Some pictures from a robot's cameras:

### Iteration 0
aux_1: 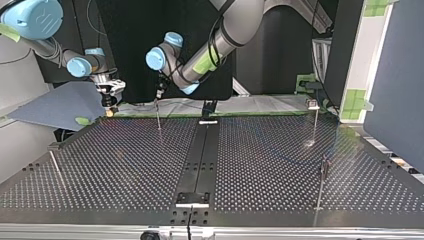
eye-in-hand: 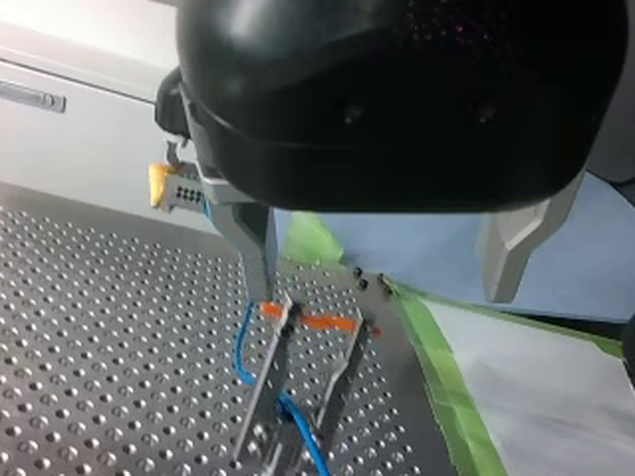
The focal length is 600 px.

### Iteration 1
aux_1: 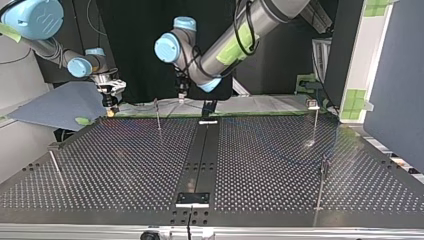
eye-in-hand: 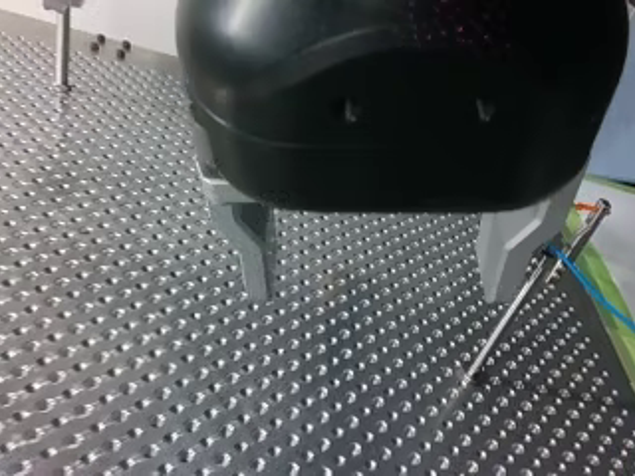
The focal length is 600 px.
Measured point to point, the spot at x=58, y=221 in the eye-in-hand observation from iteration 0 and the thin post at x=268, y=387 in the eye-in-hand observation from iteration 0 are 44.6 cm apart.
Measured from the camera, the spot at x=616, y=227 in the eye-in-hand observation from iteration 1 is 75.1 cm away.
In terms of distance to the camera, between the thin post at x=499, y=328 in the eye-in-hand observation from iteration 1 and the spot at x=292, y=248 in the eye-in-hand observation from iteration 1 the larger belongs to the spot at x=292, y=248 in the eye-in-hand observation from iteration 1.
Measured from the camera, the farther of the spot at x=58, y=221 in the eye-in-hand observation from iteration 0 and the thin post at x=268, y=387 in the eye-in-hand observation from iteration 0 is the spot at x=58, y=221 in the eye-in-hand observation from iteration 0.
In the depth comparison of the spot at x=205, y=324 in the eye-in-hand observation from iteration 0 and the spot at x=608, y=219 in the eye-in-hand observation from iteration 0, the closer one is the spot at x=205, y=324 in the eye-in-hand observation from iteration 0.
